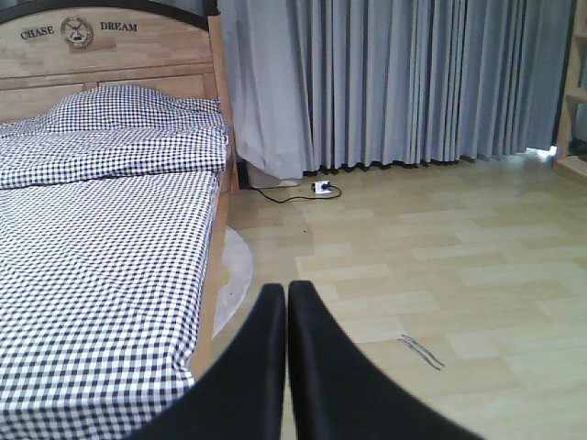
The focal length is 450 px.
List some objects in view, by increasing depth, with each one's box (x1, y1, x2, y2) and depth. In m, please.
- checkered bed sheet: [0, 112, 226, 439], 1.275 m
- checkered pillow: [43, 85, 220, 133], 2.329 m
- wooden bed: [0, 0, 238, 378], 2.438 m
- white power strip: [311, 181, 331, 194], 2.777 m
- gray curtain: [220, 0, 571, 178], 2.800 m

